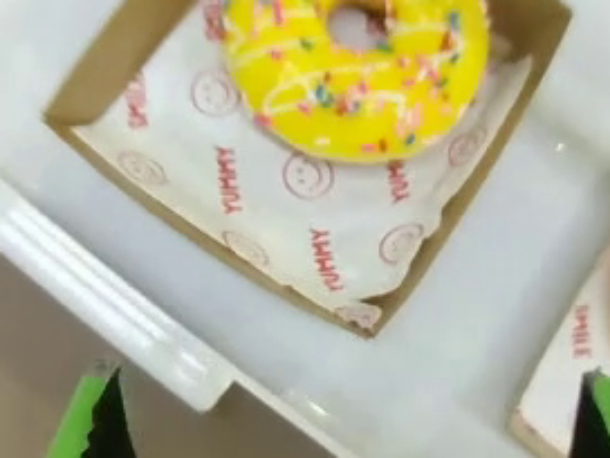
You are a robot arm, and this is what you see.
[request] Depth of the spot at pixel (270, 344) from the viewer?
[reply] About 27.9cm.
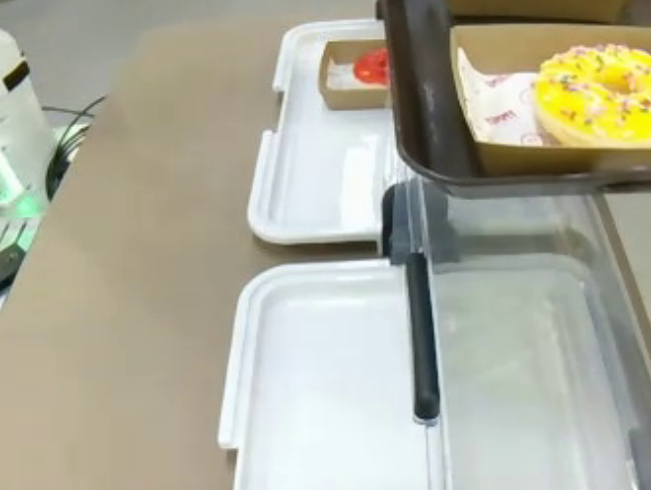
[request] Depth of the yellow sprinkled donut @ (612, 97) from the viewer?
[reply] About 37.7cm.
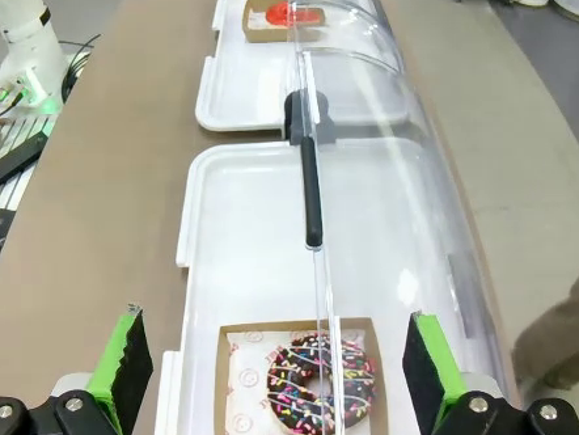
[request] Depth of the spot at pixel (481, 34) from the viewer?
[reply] About 243.2cm.
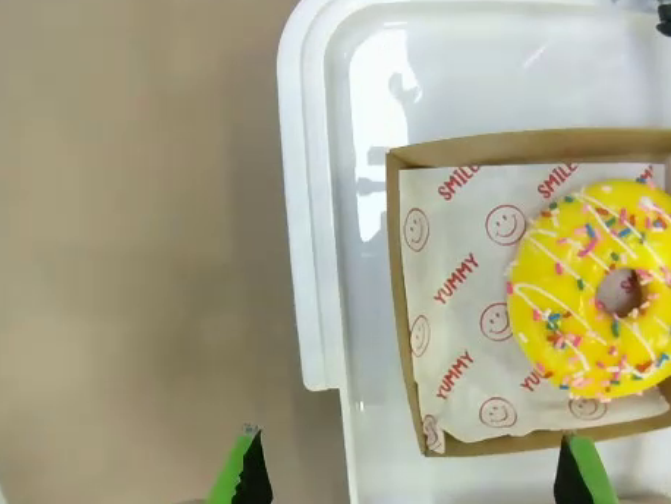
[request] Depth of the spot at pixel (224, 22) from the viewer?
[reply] About 23.0cm.
